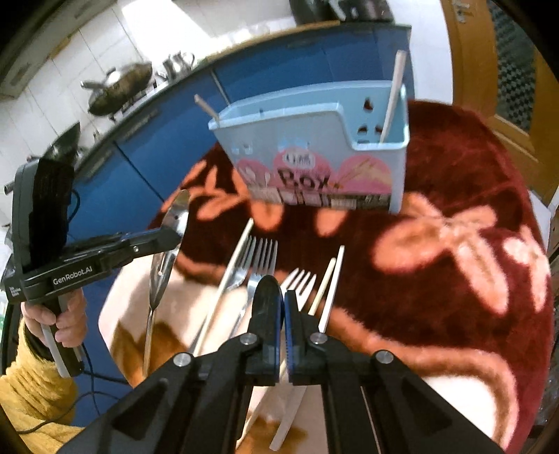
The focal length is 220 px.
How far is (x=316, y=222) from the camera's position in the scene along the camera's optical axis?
21.2 cm

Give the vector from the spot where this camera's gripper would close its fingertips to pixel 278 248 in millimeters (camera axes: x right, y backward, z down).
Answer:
(-2, -79, -31)

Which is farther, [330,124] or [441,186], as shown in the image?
[441,186]

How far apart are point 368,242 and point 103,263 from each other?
21.3 centimetres

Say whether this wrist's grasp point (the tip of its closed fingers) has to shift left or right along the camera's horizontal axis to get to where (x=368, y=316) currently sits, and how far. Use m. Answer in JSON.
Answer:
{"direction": "right", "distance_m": 0.064}

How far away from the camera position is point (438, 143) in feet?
0.70

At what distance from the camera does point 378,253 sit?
0.555 feet

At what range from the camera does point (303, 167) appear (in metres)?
0.19

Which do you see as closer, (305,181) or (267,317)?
(267,317)

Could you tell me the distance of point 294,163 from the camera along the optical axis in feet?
0.61

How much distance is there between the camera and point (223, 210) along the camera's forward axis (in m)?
0.28

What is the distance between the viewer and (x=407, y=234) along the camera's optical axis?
168 millimetres

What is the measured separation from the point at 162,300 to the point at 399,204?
11.23 inches

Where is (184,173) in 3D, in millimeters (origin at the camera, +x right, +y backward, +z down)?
(-336, -672, -244)

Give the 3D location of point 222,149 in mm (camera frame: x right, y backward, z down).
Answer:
(-117, -398, -190)

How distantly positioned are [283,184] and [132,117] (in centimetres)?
60.2

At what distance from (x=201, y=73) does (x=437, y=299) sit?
769 mm

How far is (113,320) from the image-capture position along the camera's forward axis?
0.787ft

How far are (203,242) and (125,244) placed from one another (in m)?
0.12

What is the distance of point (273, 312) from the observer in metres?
0.10

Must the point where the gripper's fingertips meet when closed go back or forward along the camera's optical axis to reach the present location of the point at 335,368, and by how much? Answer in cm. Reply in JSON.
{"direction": "back", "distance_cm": 6.8}

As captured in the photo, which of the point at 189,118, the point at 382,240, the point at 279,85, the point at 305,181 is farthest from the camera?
the point at 279,85

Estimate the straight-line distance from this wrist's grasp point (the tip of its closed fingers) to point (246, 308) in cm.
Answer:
6.8

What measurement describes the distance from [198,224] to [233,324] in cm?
15.6

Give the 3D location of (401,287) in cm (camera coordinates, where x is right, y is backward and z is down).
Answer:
(9.5, -14.6, 3.5)

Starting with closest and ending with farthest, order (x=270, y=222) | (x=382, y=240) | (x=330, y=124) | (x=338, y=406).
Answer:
1. (x=338, y=406)
2. (x=330, y=124)
3. (x=382, y=240)
4. (x=270, y=222)
